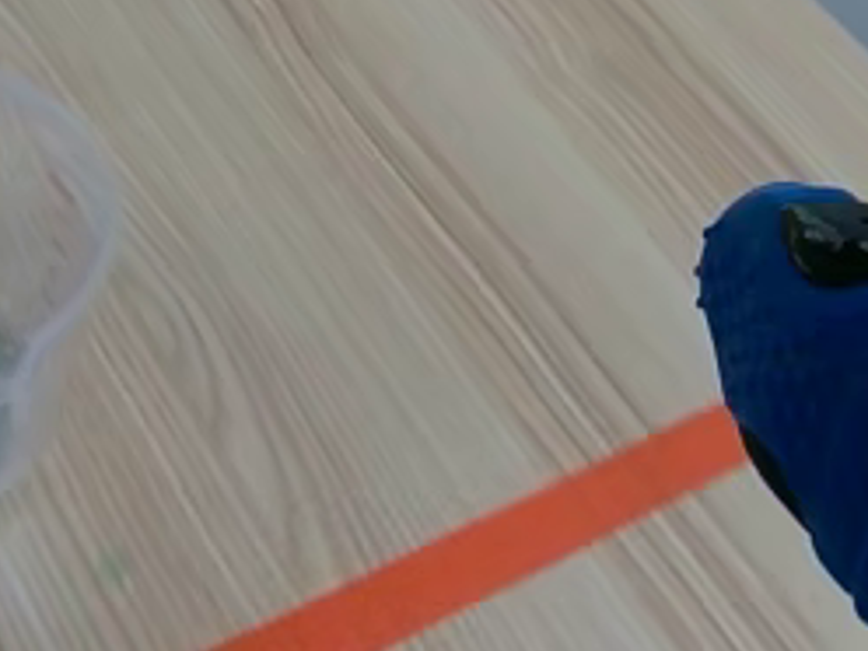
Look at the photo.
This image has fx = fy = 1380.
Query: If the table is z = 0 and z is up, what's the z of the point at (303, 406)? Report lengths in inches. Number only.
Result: 0.0
